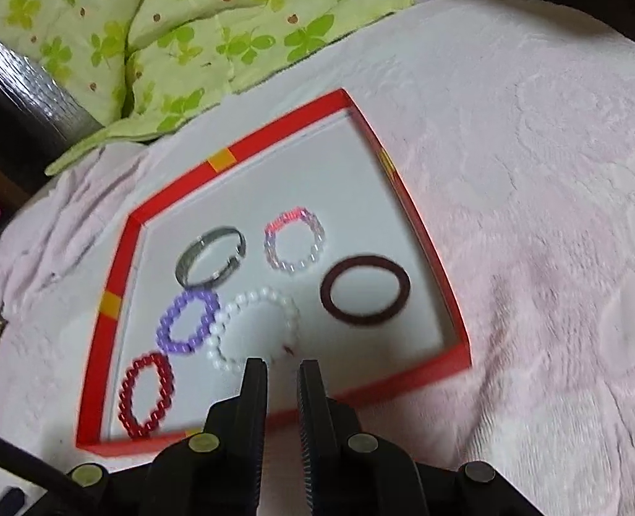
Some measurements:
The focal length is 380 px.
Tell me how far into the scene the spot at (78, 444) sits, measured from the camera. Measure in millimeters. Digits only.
206
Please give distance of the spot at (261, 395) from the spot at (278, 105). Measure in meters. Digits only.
0.408
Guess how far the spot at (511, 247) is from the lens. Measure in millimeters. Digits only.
201
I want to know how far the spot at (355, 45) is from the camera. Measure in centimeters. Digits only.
46.4
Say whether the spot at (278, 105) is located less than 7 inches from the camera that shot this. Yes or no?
No.
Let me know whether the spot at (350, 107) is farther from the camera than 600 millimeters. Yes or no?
No.
